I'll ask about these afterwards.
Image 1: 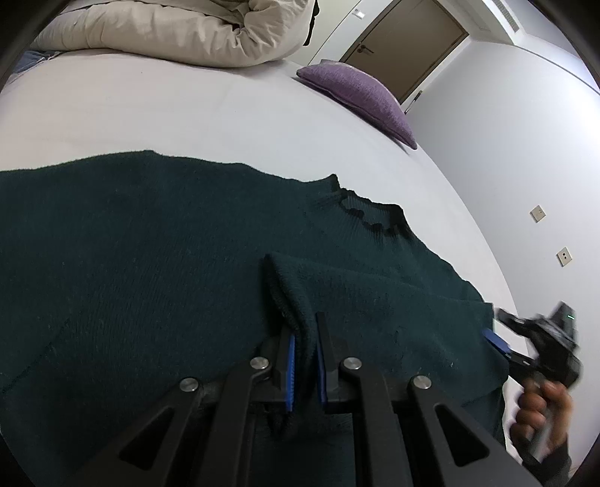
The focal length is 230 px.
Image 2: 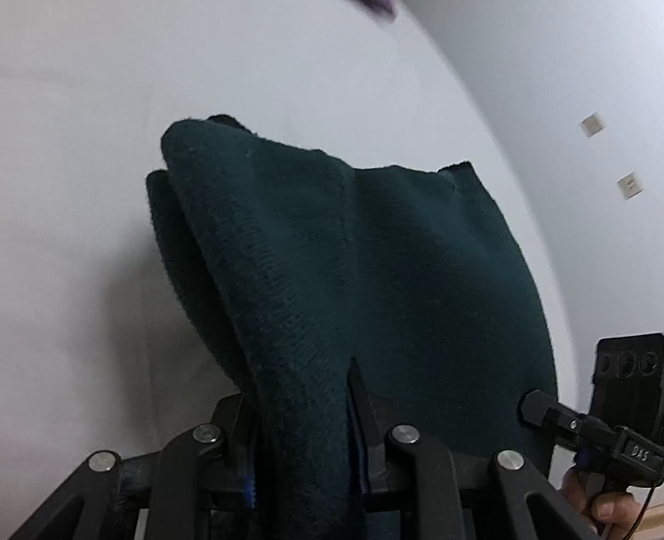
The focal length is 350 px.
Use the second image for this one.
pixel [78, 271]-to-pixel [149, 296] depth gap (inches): 0.9
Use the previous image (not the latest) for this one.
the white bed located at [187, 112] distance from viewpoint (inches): 7.6
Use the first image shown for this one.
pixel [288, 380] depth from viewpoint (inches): 2.9
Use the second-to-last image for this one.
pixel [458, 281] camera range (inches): 11.2
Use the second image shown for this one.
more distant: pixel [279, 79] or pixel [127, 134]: pixel [279, 79]
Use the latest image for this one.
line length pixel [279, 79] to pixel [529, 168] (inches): 61.1
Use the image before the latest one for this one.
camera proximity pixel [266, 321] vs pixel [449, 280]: pixel [266, 321]
